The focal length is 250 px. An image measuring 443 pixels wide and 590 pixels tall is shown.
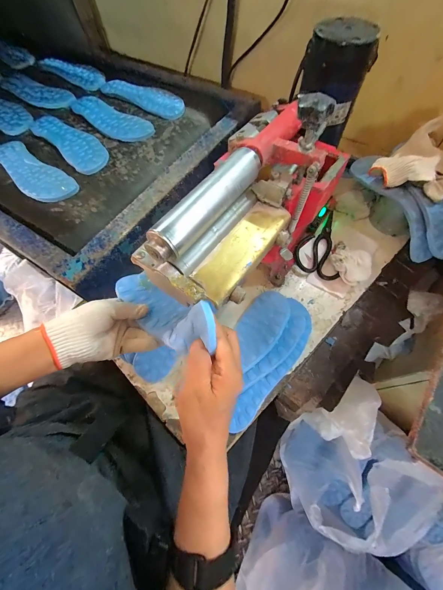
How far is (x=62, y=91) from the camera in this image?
2.096ft

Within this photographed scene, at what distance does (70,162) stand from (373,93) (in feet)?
2.085

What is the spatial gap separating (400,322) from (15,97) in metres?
1.046

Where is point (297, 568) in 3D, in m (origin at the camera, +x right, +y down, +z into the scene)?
(0.163, 0.588, 0.541)

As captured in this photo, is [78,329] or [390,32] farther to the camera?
[390,32]

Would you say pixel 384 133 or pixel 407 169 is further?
pixel 384 133

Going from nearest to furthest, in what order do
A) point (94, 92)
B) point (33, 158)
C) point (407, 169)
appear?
point (407, 169), point (33, 158), point (94, 92)

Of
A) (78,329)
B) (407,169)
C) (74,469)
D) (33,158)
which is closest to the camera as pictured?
(74,469)

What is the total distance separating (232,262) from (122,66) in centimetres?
76.6

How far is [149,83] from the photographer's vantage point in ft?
2.156

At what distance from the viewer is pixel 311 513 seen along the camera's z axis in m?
0.522

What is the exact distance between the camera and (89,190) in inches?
19.30

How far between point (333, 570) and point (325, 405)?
0.421m

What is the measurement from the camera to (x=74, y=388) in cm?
43.6

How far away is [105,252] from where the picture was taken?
41.8 centimetres

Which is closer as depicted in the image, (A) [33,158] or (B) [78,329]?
(B) [78,329]

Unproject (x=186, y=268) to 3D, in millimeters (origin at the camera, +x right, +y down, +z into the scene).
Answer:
(-40, -30, 290)

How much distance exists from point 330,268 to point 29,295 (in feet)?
3.026

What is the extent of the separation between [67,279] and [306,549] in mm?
754

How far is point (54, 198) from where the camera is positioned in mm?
480

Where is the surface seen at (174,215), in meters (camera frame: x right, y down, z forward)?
(-0.047, -0.079, 0.249)

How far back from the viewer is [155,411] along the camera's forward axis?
1.358ft

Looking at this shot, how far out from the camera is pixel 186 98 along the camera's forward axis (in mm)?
647
